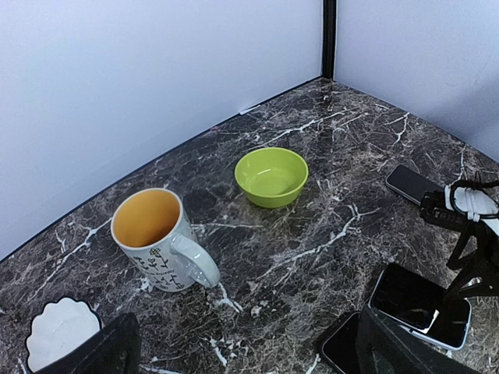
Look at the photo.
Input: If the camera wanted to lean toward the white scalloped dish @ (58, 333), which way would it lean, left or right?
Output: left
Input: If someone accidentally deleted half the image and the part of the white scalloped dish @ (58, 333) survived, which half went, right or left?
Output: right
